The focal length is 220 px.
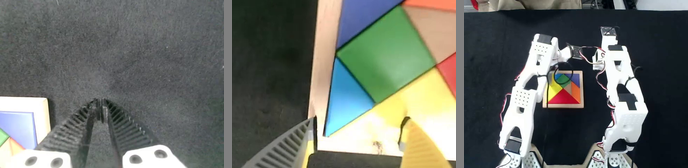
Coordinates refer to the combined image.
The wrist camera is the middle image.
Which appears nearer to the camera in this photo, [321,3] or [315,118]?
[321,3]

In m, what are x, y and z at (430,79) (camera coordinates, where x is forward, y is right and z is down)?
(0.114, 0.043, -0.002)

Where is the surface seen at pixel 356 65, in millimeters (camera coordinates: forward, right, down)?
(108, 6, -9)

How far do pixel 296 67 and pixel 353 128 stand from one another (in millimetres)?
47

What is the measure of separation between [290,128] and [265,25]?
0.060 m

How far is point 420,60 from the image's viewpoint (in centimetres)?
11.0

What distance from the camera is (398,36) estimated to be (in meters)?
0.103

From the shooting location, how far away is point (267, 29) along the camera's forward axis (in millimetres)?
104

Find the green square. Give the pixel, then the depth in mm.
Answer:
(386, 59), 108 mm

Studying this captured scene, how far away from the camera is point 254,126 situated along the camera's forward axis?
0.127m

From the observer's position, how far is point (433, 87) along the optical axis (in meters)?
0.117

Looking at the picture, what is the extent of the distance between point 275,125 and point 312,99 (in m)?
0.029

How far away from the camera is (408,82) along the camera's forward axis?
4.52 inches

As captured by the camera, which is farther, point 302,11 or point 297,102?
point 297,102

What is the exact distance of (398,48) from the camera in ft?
0.348

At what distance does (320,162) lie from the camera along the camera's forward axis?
0.142 m

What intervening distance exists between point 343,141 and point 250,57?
0.230ft

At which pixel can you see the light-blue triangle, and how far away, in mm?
(345, 95), 116 mm
